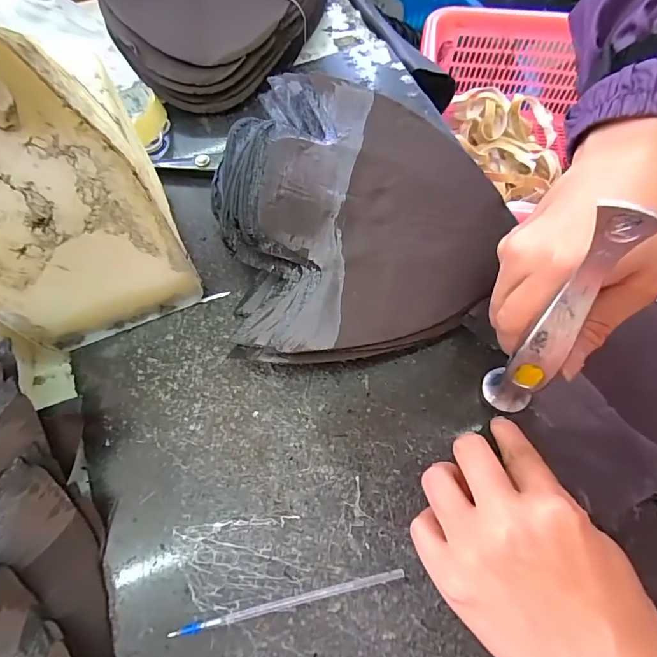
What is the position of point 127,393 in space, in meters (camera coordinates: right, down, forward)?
(-0.134, 0.043, 0.271)

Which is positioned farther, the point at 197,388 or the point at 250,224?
the point at 197,388

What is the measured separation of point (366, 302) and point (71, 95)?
0.177 metres

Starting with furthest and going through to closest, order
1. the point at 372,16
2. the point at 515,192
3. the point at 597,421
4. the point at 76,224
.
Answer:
the point at 515,192
the point at 372,16
the point at 597,421
the point at 76,224

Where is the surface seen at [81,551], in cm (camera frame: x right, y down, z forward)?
(-14.0, 12.5, 23.1)

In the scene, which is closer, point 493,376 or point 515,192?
point 493,376

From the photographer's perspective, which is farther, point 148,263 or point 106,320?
point 106,320

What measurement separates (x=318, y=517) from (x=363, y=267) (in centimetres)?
15.1

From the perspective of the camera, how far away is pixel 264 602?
0.743 ft

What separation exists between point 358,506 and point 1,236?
0.234 metres

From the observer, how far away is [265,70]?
357mm

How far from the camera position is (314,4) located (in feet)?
1.277

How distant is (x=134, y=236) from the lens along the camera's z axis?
23.1 cm

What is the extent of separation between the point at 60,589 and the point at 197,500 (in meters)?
0.082

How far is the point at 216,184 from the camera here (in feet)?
0.969

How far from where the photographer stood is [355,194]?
273 millimetres

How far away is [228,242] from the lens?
9.90 inches

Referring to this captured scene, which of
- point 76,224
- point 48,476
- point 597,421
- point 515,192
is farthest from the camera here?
point 515,192

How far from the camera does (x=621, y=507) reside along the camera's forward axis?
244mm

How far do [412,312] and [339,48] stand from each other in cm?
34.0

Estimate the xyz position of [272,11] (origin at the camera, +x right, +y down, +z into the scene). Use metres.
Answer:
(-0.050, -0.277, 0.351)

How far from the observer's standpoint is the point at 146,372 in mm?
276

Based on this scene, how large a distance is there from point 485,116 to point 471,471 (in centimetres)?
56.8
